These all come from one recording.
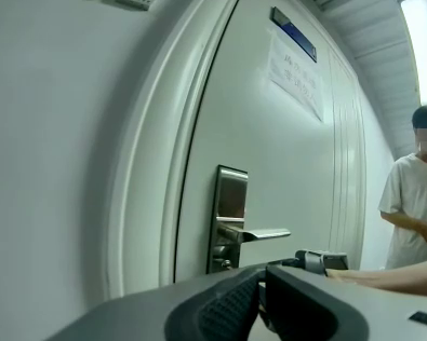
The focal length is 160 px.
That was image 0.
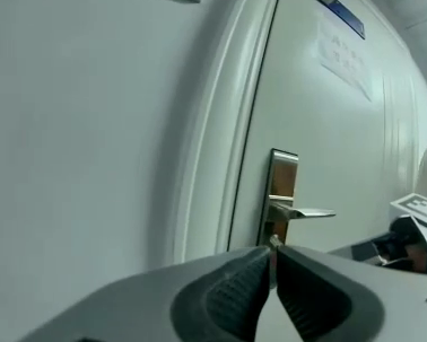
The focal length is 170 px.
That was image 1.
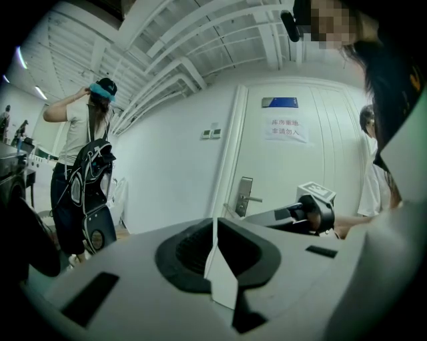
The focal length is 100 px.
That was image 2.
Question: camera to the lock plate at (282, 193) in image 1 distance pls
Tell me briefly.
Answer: Estimated at 34.5 cm.

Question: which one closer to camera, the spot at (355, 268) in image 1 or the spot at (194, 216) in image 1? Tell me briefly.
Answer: The spot at (355, 268) in image 1, I think.

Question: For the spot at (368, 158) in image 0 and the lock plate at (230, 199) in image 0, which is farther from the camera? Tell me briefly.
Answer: My answer is the spot at (368, 158) in image 0.

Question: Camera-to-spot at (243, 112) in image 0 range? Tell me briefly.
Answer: 36.8 cm, roughly.

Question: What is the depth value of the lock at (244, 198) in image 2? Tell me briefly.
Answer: Somewhere near 59.0 cm.

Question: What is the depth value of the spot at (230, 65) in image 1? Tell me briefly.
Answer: It's roughly 31.0 cm from the lens.

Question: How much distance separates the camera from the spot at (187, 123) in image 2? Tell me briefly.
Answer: I'd say 110.5 cm.

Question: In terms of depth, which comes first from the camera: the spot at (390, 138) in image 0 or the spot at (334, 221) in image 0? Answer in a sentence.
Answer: The spot at (334, 221) in image 0 is closer to the camera.

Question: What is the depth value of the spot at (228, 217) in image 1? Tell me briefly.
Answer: Estimated at 33.7 cm.

